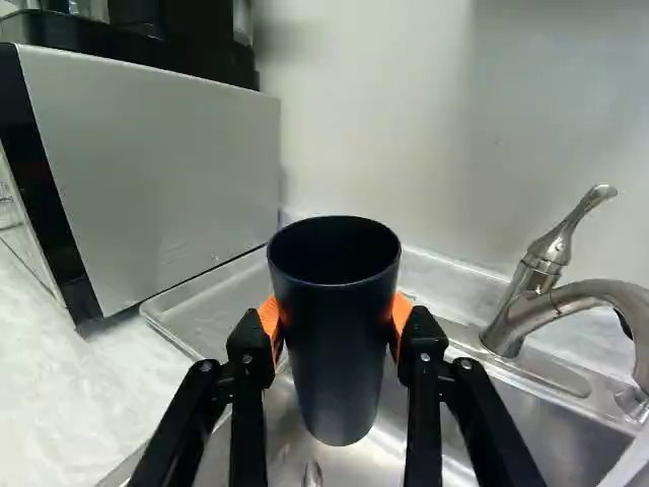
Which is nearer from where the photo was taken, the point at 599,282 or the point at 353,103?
the point at 599,282

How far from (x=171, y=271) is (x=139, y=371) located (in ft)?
0.476

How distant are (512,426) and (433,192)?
1.374 feet

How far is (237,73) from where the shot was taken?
1.294 feet

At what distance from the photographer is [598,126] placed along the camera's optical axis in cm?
32.4

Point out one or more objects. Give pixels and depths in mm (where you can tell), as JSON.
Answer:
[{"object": "metal utensil handle", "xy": [312, 475]}, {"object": "flat tray", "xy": [208, 310], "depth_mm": 389}, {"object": "black cup", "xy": [334, 355]}]

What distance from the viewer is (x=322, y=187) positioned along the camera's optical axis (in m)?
0.554

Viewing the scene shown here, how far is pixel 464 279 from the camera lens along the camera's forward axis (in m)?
0.453

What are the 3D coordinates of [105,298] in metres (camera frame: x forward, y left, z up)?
(0.304, 0.292, -0.060)

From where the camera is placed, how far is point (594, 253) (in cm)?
37.3

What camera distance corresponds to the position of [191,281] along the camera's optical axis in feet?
1.338

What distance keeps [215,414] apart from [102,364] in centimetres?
28.2

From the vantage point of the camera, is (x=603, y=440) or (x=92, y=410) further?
(x=603, y=440)

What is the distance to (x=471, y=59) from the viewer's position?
0.363 meters

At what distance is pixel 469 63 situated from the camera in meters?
0.366

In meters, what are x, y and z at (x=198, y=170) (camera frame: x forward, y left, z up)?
(0.355, 0.200, 0.119)

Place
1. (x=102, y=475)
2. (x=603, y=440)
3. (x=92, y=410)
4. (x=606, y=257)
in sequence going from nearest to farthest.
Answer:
(x=102, y=475) < (x=92, y=410) < (x=603, y=440) < (x=606, y=257)

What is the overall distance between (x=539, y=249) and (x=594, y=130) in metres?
0.193
